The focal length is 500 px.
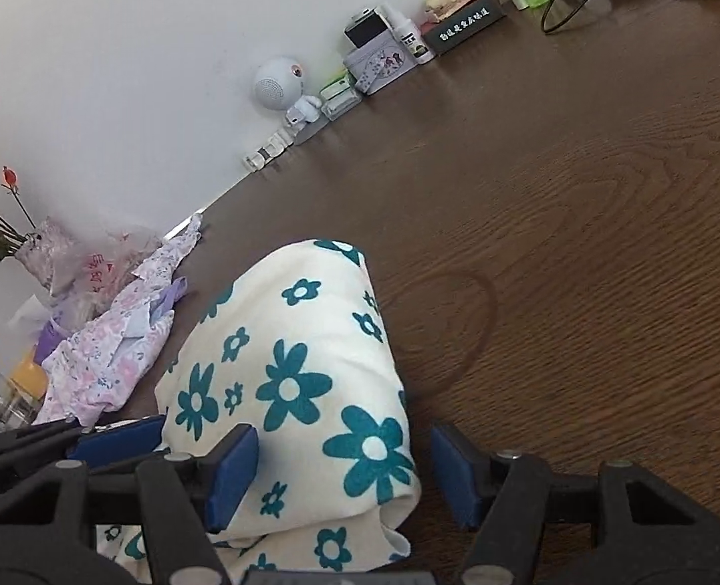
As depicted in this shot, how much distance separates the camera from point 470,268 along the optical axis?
0.774 ft

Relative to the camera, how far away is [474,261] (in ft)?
0.778

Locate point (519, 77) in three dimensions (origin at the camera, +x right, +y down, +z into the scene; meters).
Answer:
(0.130, -0.175, 0.366)

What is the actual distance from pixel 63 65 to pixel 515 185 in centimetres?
88.7

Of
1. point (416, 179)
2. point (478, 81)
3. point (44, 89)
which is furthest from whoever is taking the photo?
point (44, 89)

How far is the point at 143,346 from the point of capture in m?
0.451

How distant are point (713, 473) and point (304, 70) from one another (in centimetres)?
76.5

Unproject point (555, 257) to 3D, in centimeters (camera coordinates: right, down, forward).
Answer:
(8.2, -1.5, 20.1)

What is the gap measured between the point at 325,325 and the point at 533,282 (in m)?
0.096

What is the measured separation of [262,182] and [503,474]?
684 mm

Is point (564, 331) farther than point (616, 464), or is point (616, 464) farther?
point (564, 331)

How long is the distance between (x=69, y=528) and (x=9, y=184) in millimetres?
1030

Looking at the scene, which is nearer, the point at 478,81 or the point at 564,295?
the point at 564,295

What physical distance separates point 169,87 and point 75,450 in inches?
28.59

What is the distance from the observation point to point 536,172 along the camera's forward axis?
0.255 metres

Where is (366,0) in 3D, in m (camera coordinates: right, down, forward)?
(0.012, -0.429, 0.646)

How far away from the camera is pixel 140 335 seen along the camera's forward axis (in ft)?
1.571

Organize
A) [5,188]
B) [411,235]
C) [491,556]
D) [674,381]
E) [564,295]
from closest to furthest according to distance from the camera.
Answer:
[491,556] → [674,381] → [564,295] → [411,235] → [5,188]

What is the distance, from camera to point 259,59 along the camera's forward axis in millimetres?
729

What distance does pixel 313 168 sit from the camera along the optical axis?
570 millimetres

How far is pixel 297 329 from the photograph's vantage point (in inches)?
6.24

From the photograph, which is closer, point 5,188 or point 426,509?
point 426,509

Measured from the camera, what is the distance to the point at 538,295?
7.59 inches
